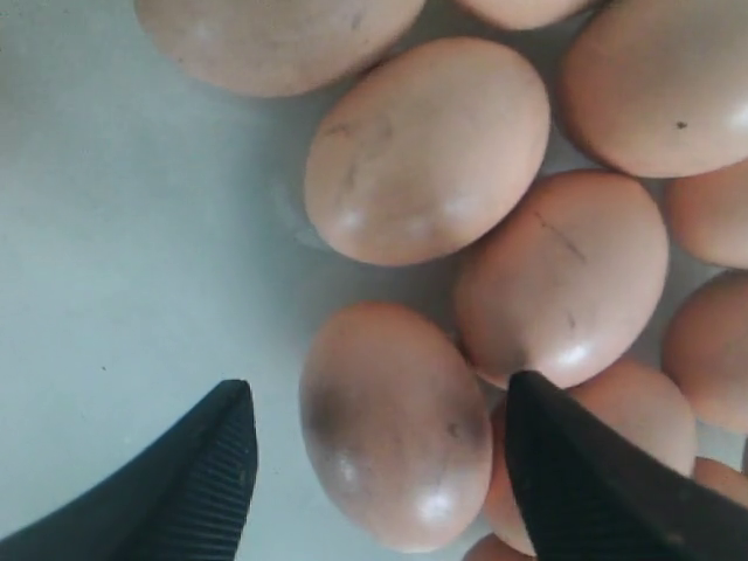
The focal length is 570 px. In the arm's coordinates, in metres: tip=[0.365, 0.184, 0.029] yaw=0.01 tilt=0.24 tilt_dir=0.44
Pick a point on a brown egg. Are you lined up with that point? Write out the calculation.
Brown egg: pixel (424, 157)
Where the gripper would land: (379, 420)
Offset right in the picture ≈ 0.008 m
Offset up in the picture ≈ 0.055 m
Picture right, in the arm's axes = (cos(yaw), sin(yaw)) = (cos(0.01), sin(0.01)) = (1.000, 0.010)
Picture up, in the arm's axes = (-sin(yaw), cos(yaw)) = (-0.010, 1.000)
Move = offset right * picture right + offset up * picture up = 0.008 * (1.000, 0.010) + 0.055 * (-0.010, 1.000) = (0.007, 0.055) m
Goal = tip + move = (0.365, 0.184) + (0.007, 0.055) = (0.372, 0.239) m
Distance to move = sqrt(0.007^2 + 0.055^2) = 0.055 m
Lined up (within 0.02 m)? 0.055 >= 0.02, so no
